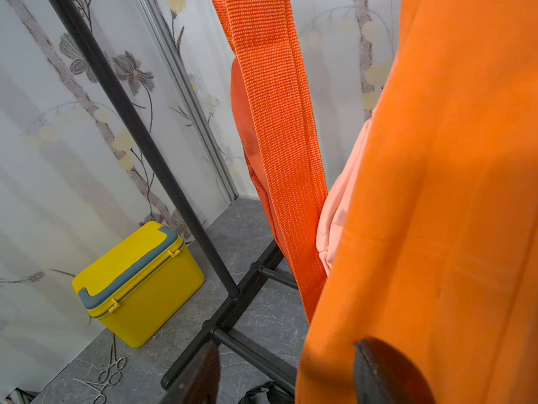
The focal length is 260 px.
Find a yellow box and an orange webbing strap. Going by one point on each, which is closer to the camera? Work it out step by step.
Yellow box: pixel (137, 284), depth ≈ 54.1 cm
Orange webbing strap: pixel (257, 20), depth ≈ 13.0 cm
Depths: 13.0 < 54.1
Closer: orange webbing strap
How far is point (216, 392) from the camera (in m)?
0.10
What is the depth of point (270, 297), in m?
0.58
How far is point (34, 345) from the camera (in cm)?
60.7
